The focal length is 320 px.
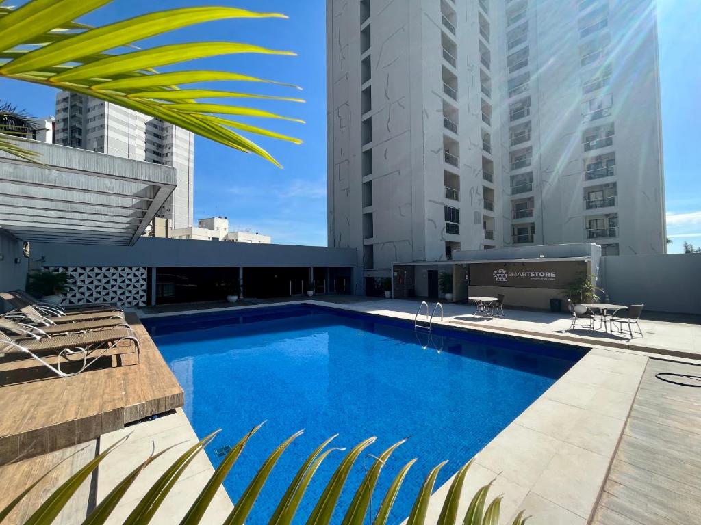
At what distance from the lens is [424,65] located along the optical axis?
71.1 feet

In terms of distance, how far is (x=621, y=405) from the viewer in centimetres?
487

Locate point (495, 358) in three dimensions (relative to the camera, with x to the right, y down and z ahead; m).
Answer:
(4.15, 2.74, 9.02)

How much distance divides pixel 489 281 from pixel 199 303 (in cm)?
1629

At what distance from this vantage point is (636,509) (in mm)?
2969

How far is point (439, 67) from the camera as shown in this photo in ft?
74.5

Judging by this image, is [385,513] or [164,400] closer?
[385,513]

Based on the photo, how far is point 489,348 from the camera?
9820mm

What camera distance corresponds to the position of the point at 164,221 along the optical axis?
3155 cm

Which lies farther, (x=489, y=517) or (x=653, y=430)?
(x=653, y=430)

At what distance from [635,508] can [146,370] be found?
668 centimetres

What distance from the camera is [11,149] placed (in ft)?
3.31

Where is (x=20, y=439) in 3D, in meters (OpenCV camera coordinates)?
(-3.54, 1.90, 3.40)

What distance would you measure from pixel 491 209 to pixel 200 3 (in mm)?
30059

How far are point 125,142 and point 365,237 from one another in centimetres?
5999

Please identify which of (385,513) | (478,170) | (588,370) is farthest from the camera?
(478,170)

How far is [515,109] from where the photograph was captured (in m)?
30.5

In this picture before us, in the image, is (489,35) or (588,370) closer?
(588,370)

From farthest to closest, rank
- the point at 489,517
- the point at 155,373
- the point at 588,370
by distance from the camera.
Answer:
the point at 588,370 > the point at 155,373 > the point at 489,517

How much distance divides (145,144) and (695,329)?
80773 millimetres

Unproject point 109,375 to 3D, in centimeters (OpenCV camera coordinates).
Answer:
(-391, 184, 513)

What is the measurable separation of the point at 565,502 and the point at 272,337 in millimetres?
10381

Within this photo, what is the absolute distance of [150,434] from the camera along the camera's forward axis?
3.99 metres
